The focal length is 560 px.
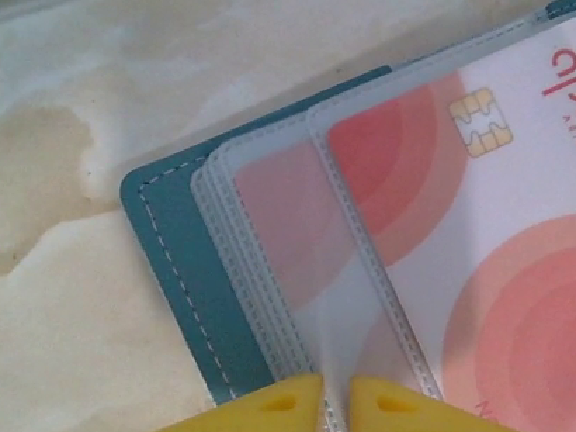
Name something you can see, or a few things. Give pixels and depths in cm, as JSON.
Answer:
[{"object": "card holder", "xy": [166, 238], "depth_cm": 10.4}]

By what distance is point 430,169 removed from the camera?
3.88 inches

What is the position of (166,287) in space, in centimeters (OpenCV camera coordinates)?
(-2.2, 1.3, 10.3)

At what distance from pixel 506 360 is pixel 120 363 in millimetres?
69

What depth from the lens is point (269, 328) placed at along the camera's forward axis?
3.87 inches

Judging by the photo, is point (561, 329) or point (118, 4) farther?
point (118, 4)

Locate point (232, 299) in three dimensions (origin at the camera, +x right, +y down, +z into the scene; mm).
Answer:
(-10, 15, 101)

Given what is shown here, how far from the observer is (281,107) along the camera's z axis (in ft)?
0.381

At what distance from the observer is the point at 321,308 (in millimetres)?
97

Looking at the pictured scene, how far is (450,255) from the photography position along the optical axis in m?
0.097

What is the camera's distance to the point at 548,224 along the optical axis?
0.315ft

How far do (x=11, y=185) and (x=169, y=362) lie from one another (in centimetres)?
4.4

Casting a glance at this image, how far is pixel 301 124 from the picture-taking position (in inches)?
4.00

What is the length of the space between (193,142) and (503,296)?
0.066 m

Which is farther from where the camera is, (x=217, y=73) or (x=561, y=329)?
(x=217, y=73)

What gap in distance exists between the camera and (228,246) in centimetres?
10.1
